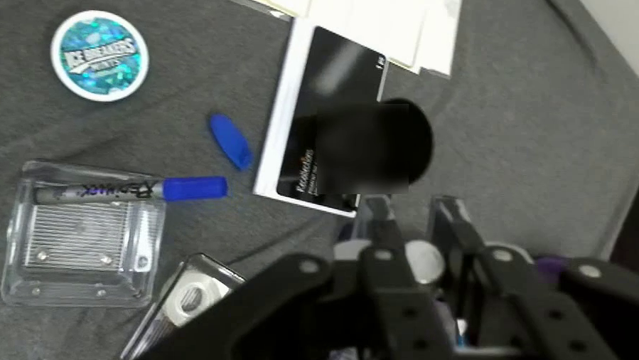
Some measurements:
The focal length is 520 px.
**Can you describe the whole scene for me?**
Several small items are spread over a dark grey cloth, including a round Ice Breakers mints tin, a silver marker with a blue cap, clear plastic cases and a small blue oval object. A black cup-like object sits over a black and white box or booklet, with some pale papers at the top. The black gripper reaches in from the bottom, partly hiding some white and purple items.

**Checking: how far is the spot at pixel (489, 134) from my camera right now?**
Roughly 69.8cm.

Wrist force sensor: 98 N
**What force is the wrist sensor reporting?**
The wrist force sensor is reporting 98 N.

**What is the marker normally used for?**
It is normally used for writing or drawing on surfaces.

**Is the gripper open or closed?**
The gripper is open, with a gap between its two fingers.

